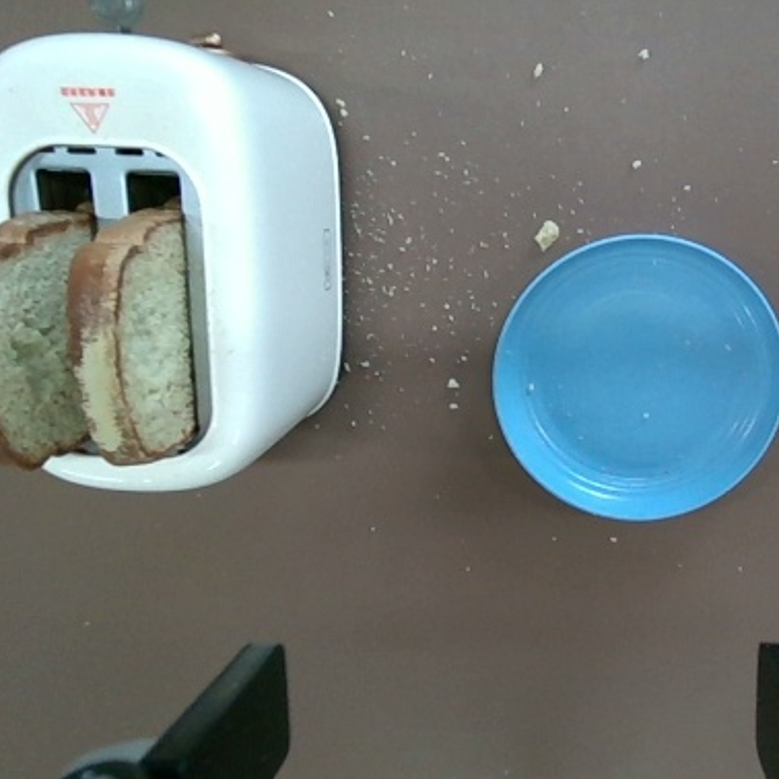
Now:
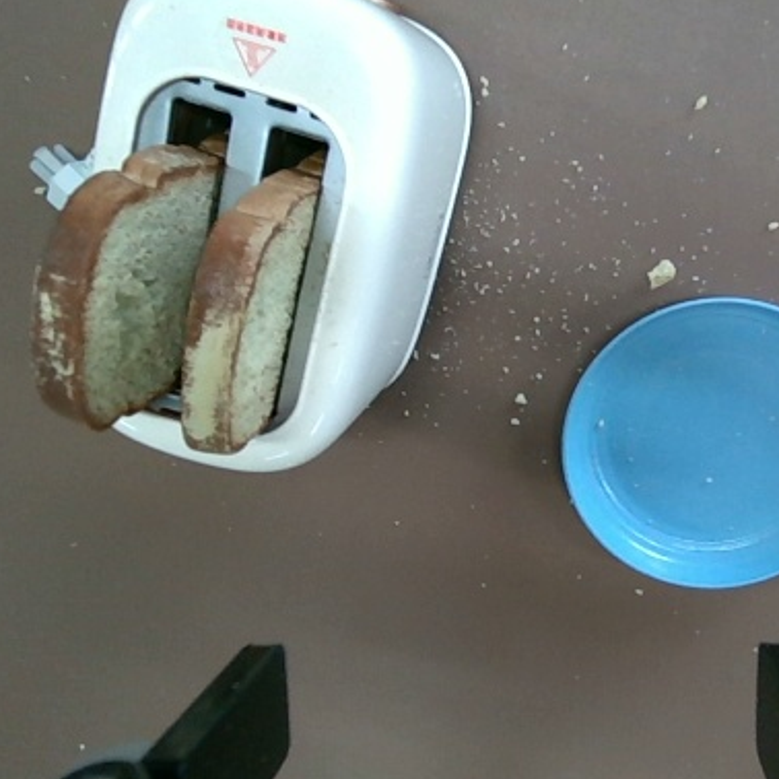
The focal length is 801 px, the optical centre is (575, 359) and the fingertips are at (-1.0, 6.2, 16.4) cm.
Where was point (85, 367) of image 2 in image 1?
out of view
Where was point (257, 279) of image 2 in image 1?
[123, 295]
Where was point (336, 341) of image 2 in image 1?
[233, 347]
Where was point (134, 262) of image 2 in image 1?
[23, 312]
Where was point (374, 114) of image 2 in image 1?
[209, 138]
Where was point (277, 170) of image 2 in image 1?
[140, 209]
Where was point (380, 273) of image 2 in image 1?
[258, 279]
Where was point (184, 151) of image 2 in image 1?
[55, 213]
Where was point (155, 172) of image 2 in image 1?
[23, 230]
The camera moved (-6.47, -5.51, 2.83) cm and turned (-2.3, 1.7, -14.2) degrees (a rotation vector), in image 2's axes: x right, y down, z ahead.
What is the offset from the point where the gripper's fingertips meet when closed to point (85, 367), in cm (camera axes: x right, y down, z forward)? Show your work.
In image 1: out of view, so can't triangulate
Depth by eye ≈ 28.9 cm
Right of the camera ≈ -17.9 cm
Down from the camera ≈ 0.3 cm
Offset = (right, down, depth) − fingertips = (-17.9, 0.3, 28.9) − (-1.0, 6.2, 16.4) = (-16.9, -5.9, 12.5) cm
Between the fingers? no
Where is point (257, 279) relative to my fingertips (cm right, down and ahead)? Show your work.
In image 1: (123, 295)
Lens distortion: small
With the camera's turn undone = (123, 295) rotated by (2.3, -1.7, 14.2) degrees = (123, 147)
Shift in x = 123 − 257 = -134 px
Pixels from centre = 123 − 575 = -452 px
Depth = (focal length × move right − pixels from centre × move ahead) ÷ shift = (801 × (-6.47) − (-452) × 2.83) ÷ (-134) = (-5182.47 − (-1279.16)) ÷ (-134) = -3903.31 ÷ (-134) = 29.1 cm
Right of the camera = (x − centre x) × depth ÷ focal length = (257 − 575) × 29.1 ÷ 801 = -11.6 cm
Down from the camera = (y − centre y) × depth ÷ focal length = (279 − 359) × 29.1 ÷ 801 = -2.9 cm
Offset = (right, down, depth) − fingertips = (-11.6, -2.9, 29.1) − (-1.0, 6.2, 16.4) = (-10.6, -9.1, 12.7) cm
Between the fingers? no
